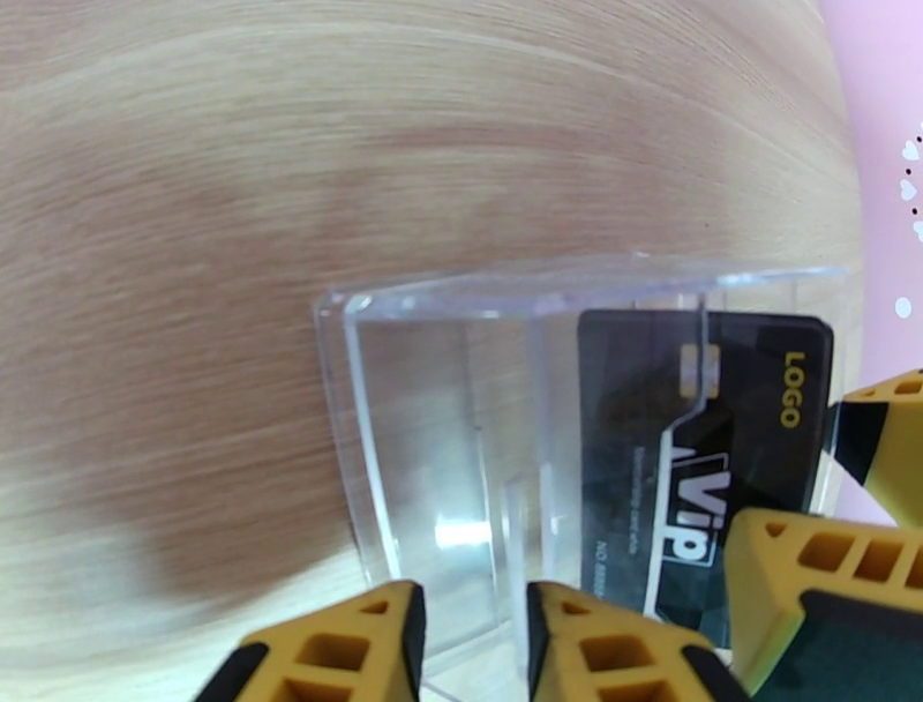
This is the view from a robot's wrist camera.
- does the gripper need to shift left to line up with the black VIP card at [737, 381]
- Nope.
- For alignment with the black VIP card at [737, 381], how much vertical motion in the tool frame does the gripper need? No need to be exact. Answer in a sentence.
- From the hand camera's perspective, the black VIP card at [737, 381] is offset from the gripper centerline by 0.04 metres up.
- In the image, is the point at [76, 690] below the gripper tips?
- Yep.
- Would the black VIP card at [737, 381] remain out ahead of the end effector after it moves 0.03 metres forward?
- Nope.
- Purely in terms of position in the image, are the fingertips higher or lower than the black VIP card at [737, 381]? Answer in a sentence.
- In the image, the fingertips appear lower than the black VIP card at [737, 381].
